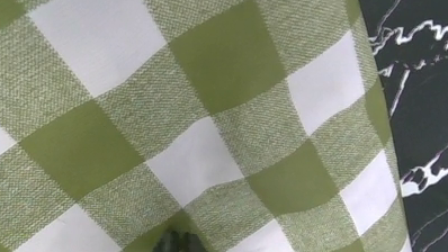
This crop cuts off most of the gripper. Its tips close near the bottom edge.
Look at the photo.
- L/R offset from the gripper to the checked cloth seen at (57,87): Left 29 mm
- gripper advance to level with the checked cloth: 6 mm
